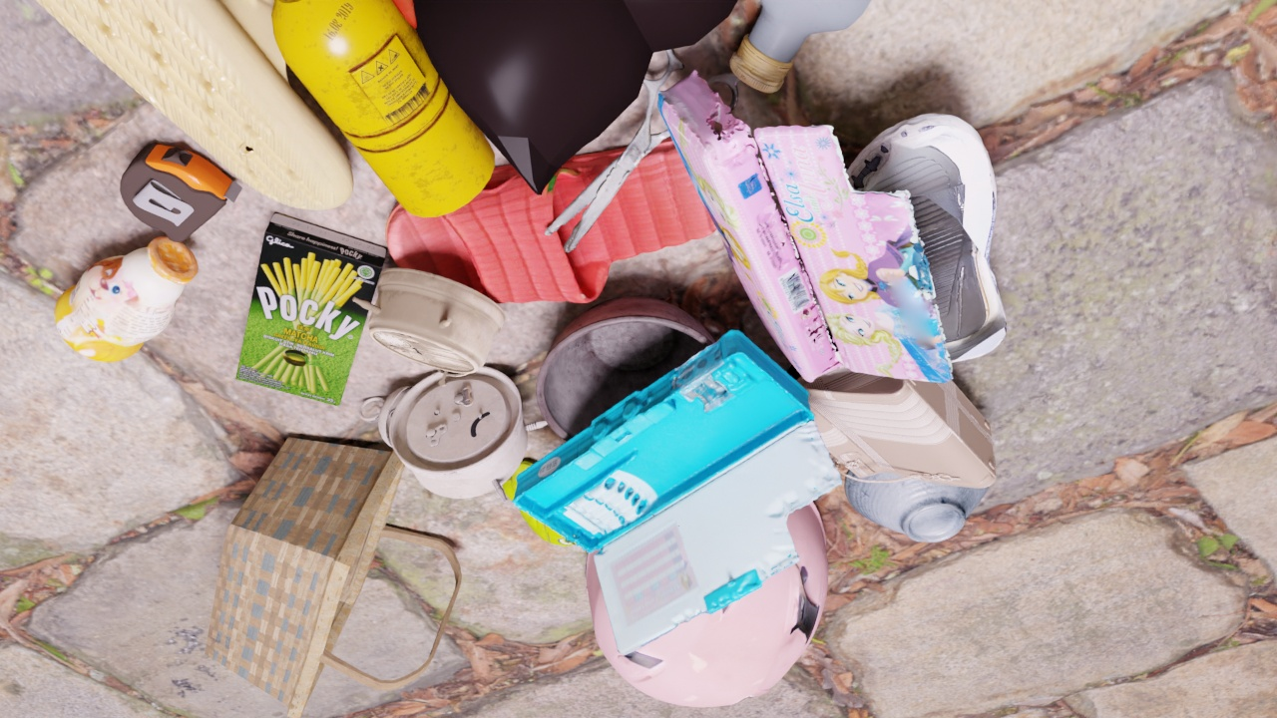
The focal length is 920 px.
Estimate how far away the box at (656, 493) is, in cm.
68.5
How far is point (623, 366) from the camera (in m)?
0.67
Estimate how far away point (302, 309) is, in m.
0.67
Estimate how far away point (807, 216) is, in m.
0.54
